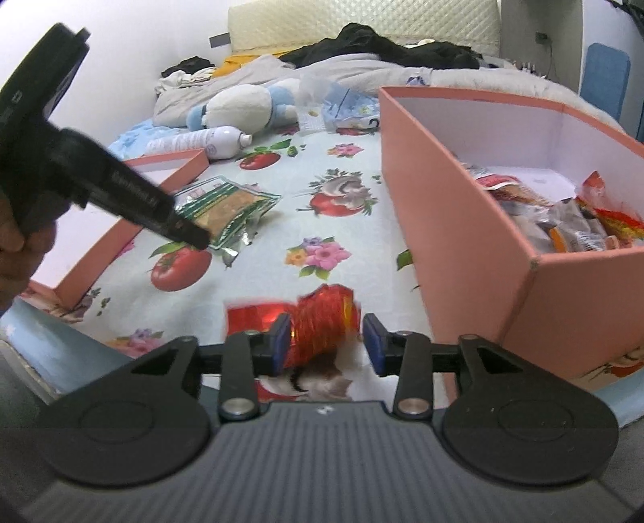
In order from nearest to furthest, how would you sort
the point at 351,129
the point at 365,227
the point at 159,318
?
the point at 159,318 → the point at 365,227 → the point at 351,129

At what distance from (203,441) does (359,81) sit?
0.733 metres

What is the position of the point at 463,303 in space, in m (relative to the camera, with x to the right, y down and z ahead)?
(0.066, 0.026, 0.133)

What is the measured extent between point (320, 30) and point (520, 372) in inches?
81.75

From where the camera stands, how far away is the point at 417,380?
0.067 m

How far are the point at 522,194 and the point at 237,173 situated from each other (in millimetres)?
391

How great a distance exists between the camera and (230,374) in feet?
0.227

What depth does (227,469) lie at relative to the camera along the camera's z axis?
0.124ft

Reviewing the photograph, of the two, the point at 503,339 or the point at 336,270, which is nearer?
the point at 503,339

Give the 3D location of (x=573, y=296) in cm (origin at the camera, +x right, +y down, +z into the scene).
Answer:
(8.7, 1.6, 7.8)

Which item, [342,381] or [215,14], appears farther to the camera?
[215,14]

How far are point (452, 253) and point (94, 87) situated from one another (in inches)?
72.38

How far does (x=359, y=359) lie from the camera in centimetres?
18.7

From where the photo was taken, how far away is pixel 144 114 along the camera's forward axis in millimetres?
1525

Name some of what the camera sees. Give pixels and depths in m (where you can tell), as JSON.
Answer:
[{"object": "white wall", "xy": [141, 36], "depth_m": 1.288}, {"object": "grey blanket", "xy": [262, 74]}, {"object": "bed", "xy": [354, 209], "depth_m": 0.330}]

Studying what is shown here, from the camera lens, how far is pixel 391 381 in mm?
172

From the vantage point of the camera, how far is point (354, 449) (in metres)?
0.044

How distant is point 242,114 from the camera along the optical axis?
491 millimetres
